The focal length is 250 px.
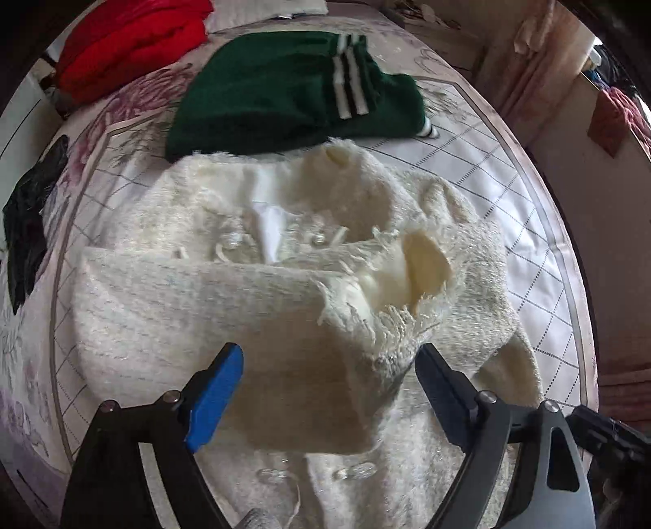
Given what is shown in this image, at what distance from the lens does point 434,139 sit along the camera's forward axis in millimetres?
280

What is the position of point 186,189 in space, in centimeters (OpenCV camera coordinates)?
(-15.1, -9.7, 22.9)

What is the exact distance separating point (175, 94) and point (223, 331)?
538 millimetres

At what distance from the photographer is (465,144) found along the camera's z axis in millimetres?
282

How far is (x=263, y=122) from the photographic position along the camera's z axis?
0.244 metres

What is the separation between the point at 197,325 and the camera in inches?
5.61

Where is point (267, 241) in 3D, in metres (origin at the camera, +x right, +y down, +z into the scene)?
(-0.055, -0.035, 0.230)

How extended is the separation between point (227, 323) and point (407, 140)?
0.978 ft

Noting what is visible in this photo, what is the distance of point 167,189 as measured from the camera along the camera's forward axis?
21.7 centimetres

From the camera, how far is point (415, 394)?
0.143m

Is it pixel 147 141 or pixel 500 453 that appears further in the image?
pixel 147 141

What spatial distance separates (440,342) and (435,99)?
0.409m

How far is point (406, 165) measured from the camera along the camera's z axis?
26.5 centimetres

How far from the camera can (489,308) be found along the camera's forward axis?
0.499 feet

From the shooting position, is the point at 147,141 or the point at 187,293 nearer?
the point at 187,293

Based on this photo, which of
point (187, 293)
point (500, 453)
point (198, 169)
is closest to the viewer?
point (500, 453)

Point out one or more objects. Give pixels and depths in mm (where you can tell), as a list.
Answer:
- red garment (130, 45)
- cream jacket (228, 309): 140 mm
- bedspread (509, 195): 257 mm
- green sweater (285, 90): 241 mm
- black garment (29, 220)

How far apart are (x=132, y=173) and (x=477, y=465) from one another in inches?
18.32
